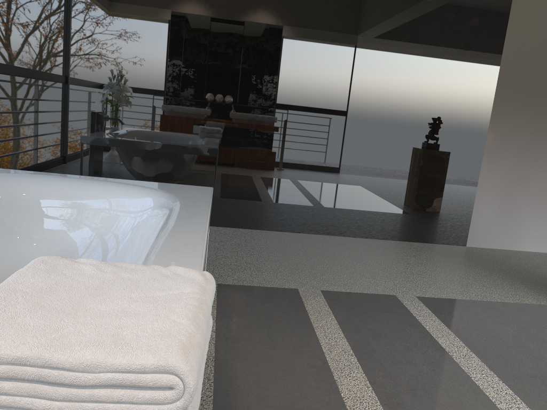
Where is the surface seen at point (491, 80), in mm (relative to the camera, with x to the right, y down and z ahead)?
(1697, -929, 3683)

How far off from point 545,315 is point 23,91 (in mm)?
3610

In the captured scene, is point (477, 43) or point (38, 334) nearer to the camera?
point (38, 334)

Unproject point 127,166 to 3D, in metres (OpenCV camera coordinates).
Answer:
(-1.08, -0.25, 3.52)

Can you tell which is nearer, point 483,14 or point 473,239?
point 483,14

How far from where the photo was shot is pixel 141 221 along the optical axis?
2096 mm

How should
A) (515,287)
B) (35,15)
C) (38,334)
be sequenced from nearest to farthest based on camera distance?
1. (38,334)
2. (515,287)
3. (35,15)

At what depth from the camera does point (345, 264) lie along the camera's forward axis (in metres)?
3.07

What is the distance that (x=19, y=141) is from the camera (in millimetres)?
3411

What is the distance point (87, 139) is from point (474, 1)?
305 centimetres

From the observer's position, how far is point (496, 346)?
211 centimetres

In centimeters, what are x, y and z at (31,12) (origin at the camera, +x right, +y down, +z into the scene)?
(-166, -130, 326)

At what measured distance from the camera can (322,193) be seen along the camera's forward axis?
3.72m

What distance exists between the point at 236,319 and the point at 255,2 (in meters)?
2.34

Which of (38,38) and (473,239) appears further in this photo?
(473,239)

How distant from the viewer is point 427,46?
11.7 ft

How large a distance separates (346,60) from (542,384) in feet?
8.20

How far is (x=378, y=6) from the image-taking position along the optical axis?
3488 mm

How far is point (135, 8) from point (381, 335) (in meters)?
2.71

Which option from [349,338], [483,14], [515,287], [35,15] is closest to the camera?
[349,338]

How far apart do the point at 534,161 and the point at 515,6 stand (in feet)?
4.00

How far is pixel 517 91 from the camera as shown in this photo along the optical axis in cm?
372

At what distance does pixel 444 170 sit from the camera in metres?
3.78
